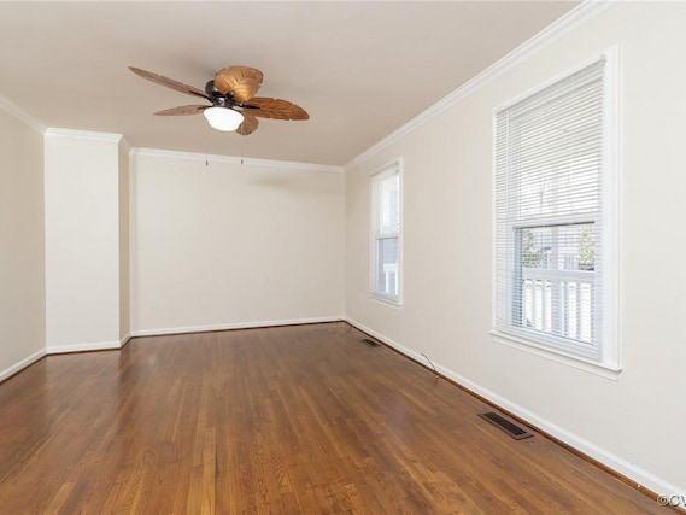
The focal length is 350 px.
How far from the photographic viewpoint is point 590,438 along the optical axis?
1926 mm

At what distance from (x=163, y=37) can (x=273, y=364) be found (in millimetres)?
2845

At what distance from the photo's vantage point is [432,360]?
3.36 meters

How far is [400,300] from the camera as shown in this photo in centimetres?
399

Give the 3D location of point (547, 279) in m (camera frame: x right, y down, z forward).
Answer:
(1.31, 0.14, 2.24)

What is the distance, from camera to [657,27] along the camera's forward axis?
162cm

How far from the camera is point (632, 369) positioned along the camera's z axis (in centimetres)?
173

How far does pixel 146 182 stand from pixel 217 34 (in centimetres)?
320

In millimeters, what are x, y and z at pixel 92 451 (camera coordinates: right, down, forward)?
(-1448, 1123, 2060)

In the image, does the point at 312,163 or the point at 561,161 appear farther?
the point at 312,163

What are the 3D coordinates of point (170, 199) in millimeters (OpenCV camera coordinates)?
(-2340, -787, 4832)

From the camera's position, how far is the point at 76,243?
157 inches

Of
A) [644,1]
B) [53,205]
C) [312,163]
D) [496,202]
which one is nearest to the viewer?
[644,1]

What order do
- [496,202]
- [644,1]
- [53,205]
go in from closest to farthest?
[644,1] → [496,202] → [53,205]

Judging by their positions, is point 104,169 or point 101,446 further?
point 104,169

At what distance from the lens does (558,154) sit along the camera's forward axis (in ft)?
6.94

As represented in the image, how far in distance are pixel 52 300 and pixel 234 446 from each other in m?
3.21

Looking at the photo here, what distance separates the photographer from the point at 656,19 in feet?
5.33

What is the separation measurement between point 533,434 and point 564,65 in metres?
2.25

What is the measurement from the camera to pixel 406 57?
2399 millimetres

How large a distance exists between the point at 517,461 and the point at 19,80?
434 centimetres

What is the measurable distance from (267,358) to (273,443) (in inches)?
67.4
